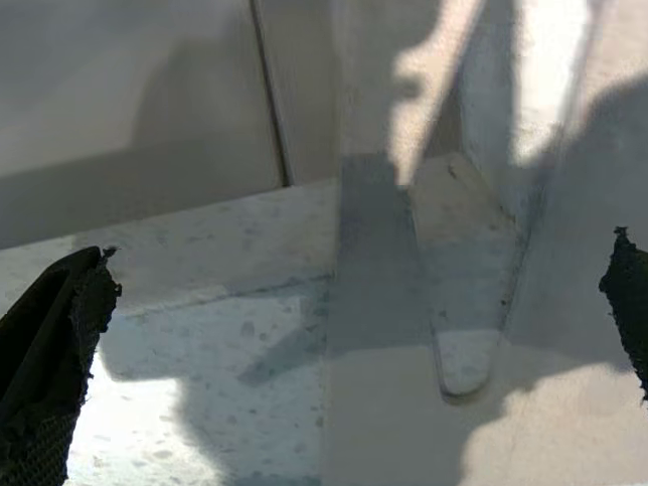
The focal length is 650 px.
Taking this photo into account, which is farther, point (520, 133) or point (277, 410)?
point (277, 410)

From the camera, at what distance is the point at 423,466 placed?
7.87 inches

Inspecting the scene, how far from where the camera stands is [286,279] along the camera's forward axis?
0.521ft

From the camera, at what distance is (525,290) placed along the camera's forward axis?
162 millimetres

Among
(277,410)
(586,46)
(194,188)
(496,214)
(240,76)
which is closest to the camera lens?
(586,46)

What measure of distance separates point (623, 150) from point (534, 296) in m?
0.043

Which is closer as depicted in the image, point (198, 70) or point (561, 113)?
point (561, 113)

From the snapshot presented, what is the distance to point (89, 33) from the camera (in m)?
0.414

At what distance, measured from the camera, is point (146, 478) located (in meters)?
0.195

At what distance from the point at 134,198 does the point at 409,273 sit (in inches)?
5.03

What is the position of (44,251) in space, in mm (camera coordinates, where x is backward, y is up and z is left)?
(-182, -2, 80)

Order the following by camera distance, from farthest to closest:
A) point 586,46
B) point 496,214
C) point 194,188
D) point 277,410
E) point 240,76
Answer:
point 240,76
point 194,188
point 277,410
point 496,214
point 586,46

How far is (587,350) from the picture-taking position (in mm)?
179

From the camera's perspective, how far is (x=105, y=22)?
16.70 inches

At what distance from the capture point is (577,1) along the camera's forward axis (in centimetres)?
12.2

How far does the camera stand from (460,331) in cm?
17.5

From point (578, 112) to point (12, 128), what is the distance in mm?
274

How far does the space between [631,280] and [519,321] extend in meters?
0.060

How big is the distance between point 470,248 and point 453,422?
6.0 centimetres

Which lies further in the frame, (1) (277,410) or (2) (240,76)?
(2) (240,76)

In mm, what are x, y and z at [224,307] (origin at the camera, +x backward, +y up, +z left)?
(-161, -16, 25)

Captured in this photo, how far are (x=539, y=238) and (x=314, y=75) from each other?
0.179m

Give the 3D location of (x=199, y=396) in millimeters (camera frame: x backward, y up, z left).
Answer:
(-177, -43, 35)
